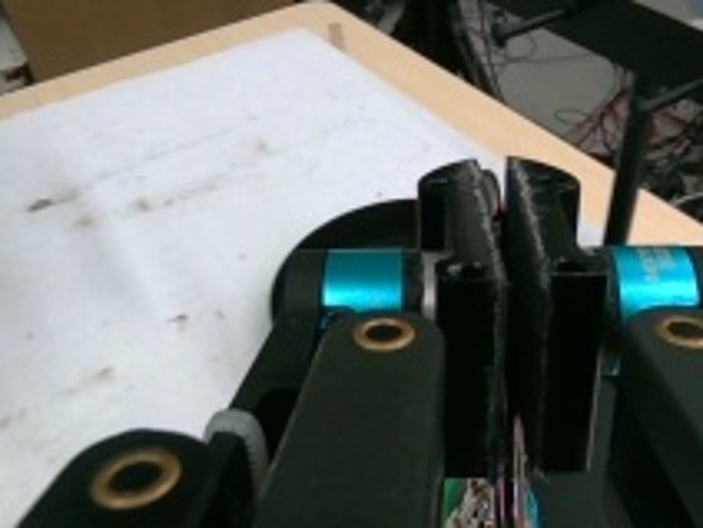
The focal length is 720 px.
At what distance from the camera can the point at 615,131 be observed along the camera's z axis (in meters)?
1.677

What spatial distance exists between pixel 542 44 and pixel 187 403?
1.958 meters

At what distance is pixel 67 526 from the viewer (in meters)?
0.055

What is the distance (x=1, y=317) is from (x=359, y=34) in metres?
0.435

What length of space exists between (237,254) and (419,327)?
0.399 m

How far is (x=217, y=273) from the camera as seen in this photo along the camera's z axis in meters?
0.453

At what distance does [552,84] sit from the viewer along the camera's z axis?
1.909 metres

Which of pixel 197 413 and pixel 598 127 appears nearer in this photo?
pixel 197 413

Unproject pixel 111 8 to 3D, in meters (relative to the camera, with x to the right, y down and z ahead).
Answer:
(-0.598, -0.645, 1.890)

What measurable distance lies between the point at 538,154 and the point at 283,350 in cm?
48.7

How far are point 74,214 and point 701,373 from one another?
500 mm

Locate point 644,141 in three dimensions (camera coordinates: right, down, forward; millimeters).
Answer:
(119, -50, 280)

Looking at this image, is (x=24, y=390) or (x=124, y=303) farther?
(x=124, y=303)

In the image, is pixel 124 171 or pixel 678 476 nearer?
pixel 678 476

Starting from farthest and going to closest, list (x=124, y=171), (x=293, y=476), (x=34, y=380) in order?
(x=124, y=171), (x=34, y=380), (x=293, y=476)

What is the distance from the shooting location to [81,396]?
0.393 metres

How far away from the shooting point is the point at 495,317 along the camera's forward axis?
82 millimetres

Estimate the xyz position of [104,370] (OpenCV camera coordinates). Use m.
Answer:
(-0.131, 0.057, 0.404)

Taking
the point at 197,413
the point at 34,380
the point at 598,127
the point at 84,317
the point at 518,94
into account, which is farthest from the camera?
the point at 518,94

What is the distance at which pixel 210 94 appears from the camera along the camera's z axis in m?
0.624

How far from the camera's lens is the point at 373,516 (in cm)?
5.3

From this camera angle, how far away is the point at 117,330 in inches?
16.76

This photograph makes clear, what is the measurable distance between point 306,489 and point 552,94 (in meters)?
1.951
